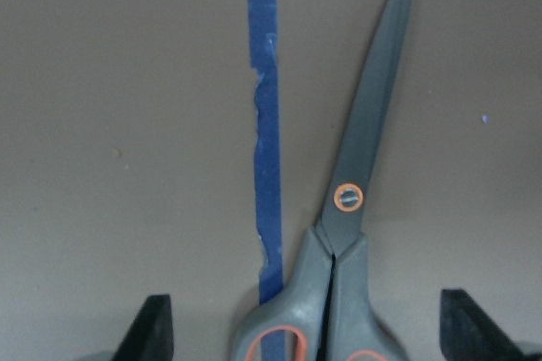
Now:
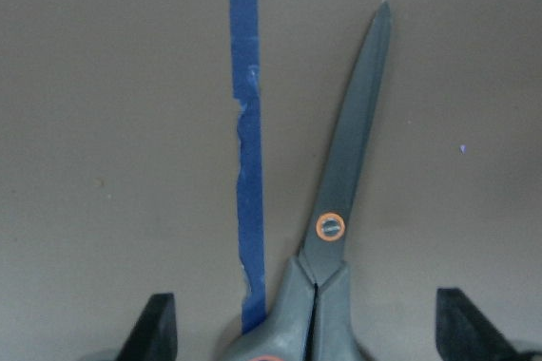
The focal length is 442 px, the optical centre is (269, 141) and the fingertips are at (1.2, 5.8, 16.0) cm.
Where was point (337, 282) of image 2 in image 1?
[354, 253]
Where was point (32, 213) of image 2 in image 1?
[51, 182]
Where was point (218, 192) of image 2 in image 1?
[235, 162]
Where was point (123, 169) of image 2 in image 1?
[140, 139]
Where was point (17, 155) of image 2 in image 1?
[35, 124]
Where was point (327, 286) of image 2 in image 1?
[345, 257]
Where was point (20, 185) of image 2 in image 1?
[38, 155]
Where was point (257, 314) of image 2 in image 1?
[274, 285]
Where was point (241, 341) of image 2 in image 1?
[259, 311]
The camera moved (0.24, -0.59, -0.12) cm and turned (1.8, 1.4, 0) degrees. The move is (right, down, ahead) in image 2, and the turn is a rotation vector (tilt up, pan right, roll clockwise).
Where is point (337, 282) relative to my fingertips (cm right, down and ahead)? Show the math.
In image 1: (354, 253)
Lens distortion: small
Without the rotation = (354, 253) rotated by (-1.8, -1.4, 0) degrees = (344, 267)
Shift in y = 267 - 282 = -15 px
Pixels from centre = 267 - 141 = 126 px
Depth = (focal length * move down - pixels from centre * move ahead) / shift = (442 * (-0.59) - 126 * (-0.12)) / (-15) = (-260.78 - (-15.12)) / (-15) = -245.66 / (-15) = 16.4 cm
Right of the camera = (x - centre x) * depth / focal length = (337 - 269) * 16.4 / 442 = 2.5 cm
Down from the camera = (y - centre y) * depth / focal length = (282 - 141) * 16.4 / 442 = 5.2 cm
From the fingertips = (right, down, depth) - fingertips = (2.5, 5.2, 16.4) - (1.2, 5.8, 16.0) = (1.3, -0.6, 0.4) cm
Would closing now pinch that exact spot? yes
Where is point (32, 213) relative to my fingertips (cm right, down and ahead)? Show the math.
In image 1: (51, 182)
Lens distortion: small
Without the rotation = (51, 182) rotated by (-1.8, -1.4, 0) degrees = (37, 197)
Shift in y = 197 - 213 = -16 px
Pixels from centre = 197 - 141 = 56 px
Depth = (focal length * move down - pixels from centre * move ahead) / shift = (442 * (-0.59) - 56 * (-0.12)) / (-16) = (-260.78 - (-6.72)) / (-16) = -254.06 / (-16) = 15.9 cm
Right of the camera = (x - centre x) * depth / focal length = (32 - 269) * 15.9 / 442 = -8.5 cm
Down from the camera = (y - centre y) * depth / focal length = (213 - 141) * 15.9 / 442 = 2.6 cm
From the fingertips = (right, down, depth) - fingertips = (-8.5, 2.6, 15.9) - (1.2, 5.8, 16.0) = (-9.7, -3.2, -0.1) cm
Would closing now pinch that exact spot? no
